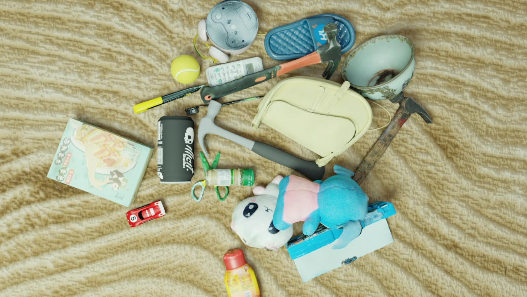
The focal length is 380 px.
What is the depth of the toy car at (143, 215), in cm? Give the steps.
Opposite edges: (127, 220), (163, 206)
Real span ≈ 8.9 cm
Span in pixels = √((163 - 127)² + (220 - 206)²) = 39 px
Depth = focal length · real span / span in pixels = 380 · 8.9 / 39 = 86.7 cm
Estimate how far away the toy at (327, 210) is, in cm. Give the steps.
Opposite edges: (274, 211), (367, 211)
Real span ≈ 19.6 cm
Span in pixels = 367 - 274 = 93 px
Depth = focal length · real span / span in pixels = 380 · 19.6 / 93 = 80.1 cm
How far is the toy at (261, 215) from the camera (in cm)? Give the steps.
Opposite edges: (276, 176), (276, 250)
Real span ≈ 16.6 cm
Span in pixels = 250 - 176 = 74 px
Depth = focal length · real span / span in pixels = 380 · 16.6 / 74 = 85.2 cm
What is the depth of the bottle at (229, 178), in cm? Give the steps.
Opposite edges: (204, 177), (254, 177)
Real span ≈ 11.2 cm
Span in pixels = 254 - 204 = 50 px
Depth = focal length · real span / span in pixels = 380 · 11.2 / 50 = 85.1 cm
